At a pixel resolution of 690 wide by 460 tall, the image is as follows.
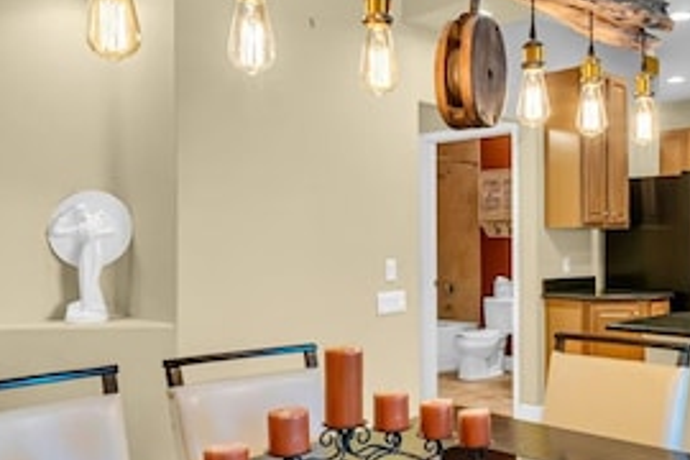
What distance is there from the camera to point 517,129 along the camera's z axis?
5.12 metres

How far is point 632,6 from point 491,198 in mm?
5458

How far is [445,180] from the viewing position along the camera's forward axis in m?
7.75

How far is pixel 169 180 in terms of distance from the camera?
3.06 metres

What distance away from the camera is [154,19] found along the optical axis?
313 cm

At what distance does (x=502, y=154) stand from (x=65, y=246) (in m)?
4.99

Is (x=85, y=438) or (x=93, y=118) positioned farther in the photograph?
(x=93, y=118)

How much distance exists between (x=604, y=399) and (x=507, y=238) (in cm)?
549

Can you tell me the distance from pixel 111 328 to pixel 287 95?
122 cm

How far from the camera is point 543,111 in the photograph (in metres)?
1.88

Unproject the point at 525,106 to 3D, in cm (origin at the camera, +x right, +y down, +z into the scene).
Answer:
(46, -31, 186)

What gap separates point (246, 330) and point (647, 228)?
3596 millimetres

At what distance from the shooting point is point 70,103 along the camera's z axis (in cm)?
336

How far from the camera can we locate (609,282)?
5.67 m

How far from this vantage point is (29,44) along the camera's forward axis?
3.30 metres

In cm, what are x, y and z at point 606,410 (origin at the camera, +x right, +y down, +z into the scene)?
(75, 51, 203)

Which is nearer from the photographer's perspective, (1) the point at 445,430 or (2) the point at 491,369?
(1) the point at 445,430

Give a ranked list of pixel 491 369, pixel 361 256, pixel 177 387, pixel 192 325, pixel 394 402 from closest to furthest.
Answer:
pixel 394 402
pixel 177 387
pixel 192 325
pixel 361 256
pixel 491 369

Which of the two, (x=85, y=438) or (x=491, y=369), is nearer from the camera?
(x=85, y=438)

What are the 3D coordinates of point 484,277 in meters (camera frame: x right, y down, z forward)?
(1.46, 0.49, 7.54)

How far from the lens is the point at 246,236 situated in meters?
3.19

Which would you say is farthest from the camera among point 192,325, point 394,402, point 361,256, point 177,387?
point 361,256

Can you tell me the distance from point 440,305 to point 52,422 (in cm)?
619
